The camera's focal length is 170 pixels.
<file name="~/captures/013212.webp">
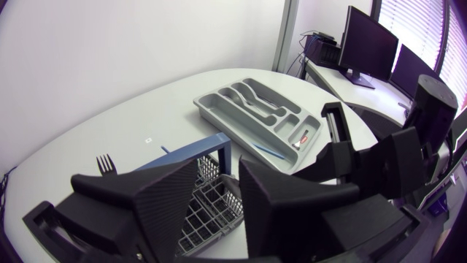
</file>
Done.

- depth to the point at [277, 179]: 6.3 centimetres
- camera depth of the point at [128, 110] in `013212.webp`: 53.3 centimetres
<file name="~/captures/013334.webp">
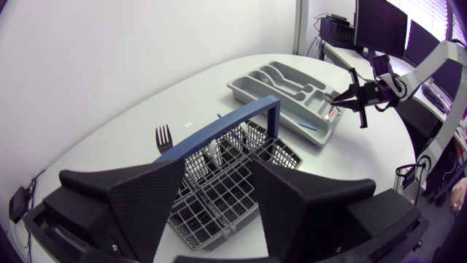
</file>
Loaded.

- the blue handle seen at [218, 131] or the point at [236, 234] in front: the blue handle seen at [218, 131]
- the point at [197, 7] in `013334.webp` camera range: 58.5 centimetres
